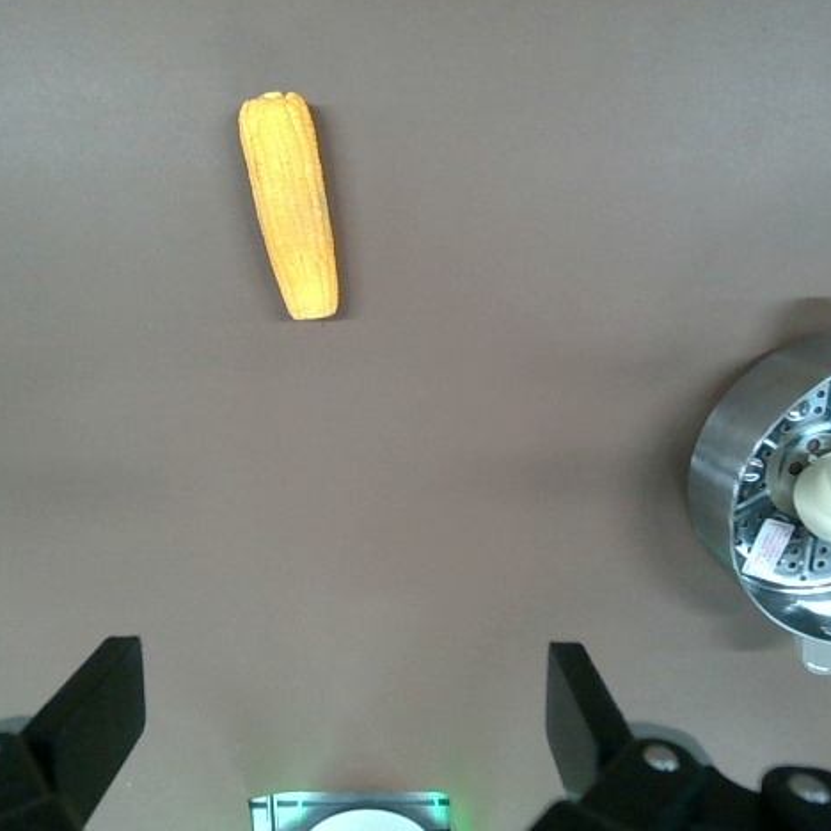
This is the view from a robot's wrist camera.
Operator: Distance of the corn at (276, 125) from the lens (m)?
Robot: 0.45 m, roughly.
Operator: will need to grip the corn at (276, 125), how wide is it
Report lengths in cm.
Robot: Something like 5 cm.
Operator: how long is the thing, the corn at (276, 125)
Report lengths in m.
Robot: About 0.15 m, I think.
